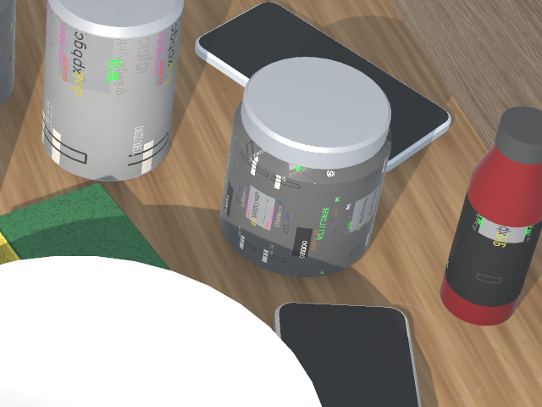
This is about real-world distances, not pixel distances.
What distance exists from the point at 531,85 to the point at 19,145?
1.644 meters

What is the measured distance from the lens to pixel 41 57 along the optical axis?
100.6 centimetres

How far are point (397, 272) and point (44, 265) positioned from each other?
0.254 metres

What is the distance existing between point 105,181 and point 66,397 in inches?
7.12

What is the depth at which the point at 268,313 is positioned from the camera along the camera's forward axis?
34.23 inches

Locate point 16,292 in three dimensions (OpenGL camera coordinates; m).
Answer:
(-0.113, -0.039, -0.723)

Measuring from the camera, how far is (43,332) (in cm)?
74.5

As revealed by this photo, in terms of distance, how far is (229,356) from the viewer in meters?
0.729

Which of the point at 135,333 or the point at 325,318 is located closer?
the point at 135,333

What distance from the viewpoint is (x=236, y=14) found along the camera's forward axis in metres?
1.064

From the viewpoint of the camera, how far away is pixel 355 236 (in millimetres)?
879

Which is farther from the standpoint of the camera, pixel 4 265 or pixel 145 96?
pixel 145 96

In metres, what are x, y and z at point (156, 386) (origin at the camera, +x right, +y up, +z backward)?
(-0.054, -0.086, -0.766)

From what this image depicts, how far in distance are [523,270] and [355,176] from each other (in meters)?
0.105

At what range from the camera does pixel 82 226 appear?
858 millimetres

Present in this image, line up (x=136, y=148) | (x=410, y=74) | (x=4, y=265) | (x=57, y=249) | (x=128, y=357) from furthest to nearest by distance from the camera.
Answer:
1. (x=410, y=74)
2. (x=136, y=148)
3. (x=57, y=249)
4. (x=128, y=357)
5. (x=4, y=265)

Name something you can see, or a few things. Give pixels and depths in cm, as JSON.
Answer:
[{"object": "can", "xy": [109, 85], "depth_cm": 87.7}, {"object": "bottle", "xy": [498, 224], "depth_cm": 83.3}]

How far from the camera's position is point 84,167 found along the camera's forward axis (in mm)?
919
